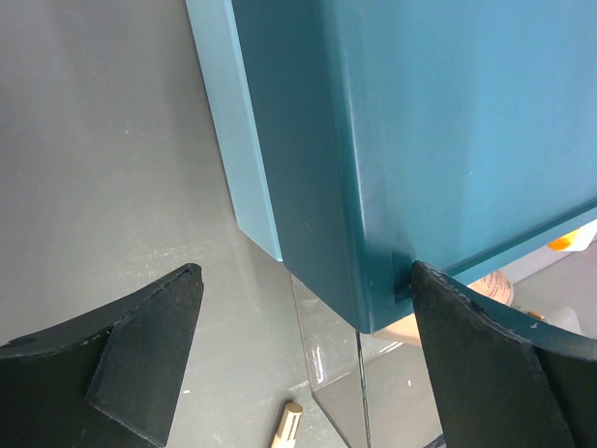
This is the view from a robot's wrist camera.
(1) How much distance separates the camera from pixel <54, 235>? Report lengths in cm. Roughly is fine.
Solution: Depth: 23 cm.
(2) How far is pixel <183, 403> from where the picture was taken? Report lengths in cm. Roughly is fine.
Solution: Roughly 30 cm.
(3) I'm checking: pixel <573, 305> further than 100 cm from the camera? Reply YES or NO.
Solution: NO
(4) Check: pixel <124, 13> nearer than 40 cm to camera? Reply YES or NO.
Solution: YES
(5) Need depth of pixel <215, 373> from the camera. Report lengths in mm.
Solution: About 307 mm from the camera.
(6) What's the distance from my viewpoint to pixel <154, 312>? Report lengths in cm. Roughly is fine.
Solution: I'd estimate 11 cm.
